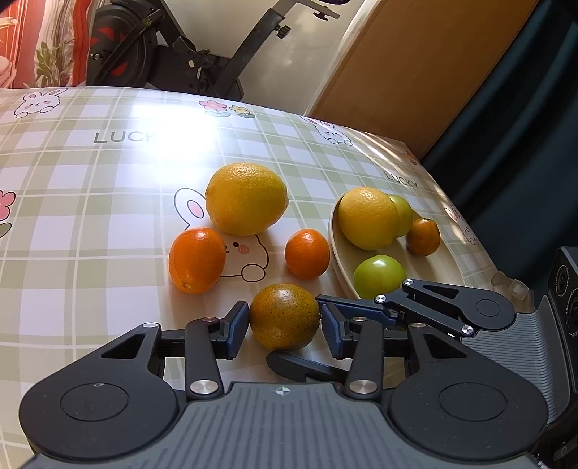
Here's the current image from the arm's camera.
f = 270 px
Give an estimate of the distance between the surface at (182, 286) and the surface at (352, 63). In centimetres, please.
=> 57.6
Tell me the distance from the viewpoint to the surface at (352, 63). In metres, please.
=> 0.482
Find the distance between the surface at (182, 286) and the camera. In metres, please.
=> 0.149
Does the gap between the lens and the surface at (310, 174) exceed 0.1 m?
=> Yes
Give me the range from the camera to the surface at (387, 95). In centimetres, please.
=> 52.3
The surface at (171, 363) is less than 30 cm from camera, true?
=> Yes
